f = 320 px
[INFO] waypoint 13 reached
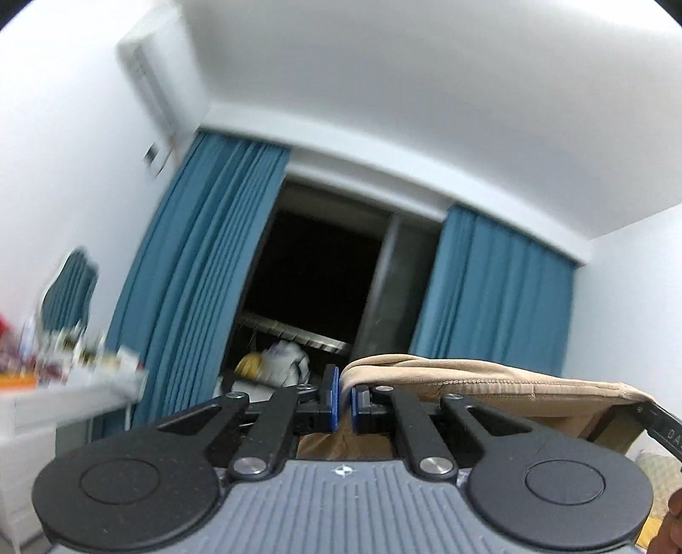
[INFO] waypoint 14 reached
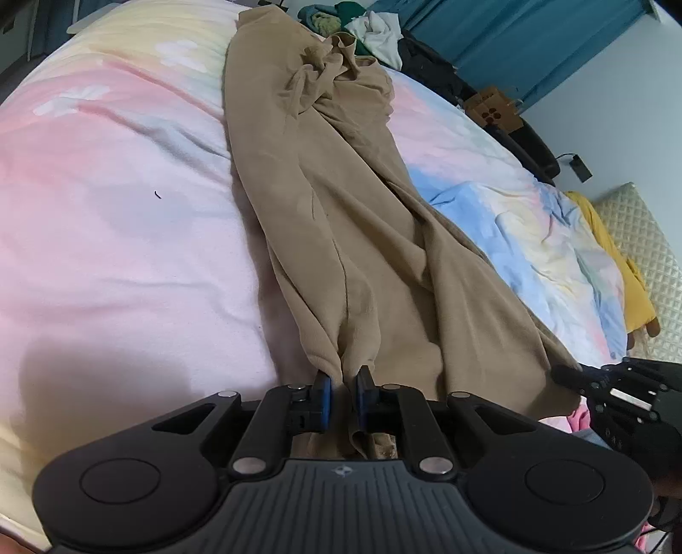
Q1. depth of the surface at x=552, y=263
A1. 0.70 m

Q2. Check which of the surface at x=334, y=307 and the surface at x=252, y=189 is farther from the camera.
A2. the surface at x=252, y=189

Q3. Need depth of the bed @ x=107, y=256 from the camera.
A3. 0.16 m

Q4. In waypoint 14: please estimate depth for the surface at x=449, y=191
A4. 0.48 m

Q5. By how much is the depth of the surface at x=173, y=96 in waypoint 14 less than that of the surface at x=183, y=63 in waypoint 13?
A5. 0.89 m

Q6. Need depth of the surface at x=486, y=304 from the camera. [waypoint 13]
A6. 1.98 m

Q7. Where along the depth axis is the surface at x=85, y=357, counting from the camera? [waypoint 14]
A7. 0.13 m

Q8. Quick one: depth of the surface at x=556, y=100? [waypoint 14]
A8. 1.54 m

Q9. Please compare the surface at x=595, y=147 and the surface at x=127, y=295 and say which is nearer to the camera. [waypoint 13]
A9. the surface at x=595, y=147

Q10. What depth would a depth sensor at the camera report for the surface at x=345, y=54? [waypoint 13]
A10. 1.25 m

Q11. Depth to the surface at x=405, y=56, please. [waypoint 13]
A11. 1.17 m

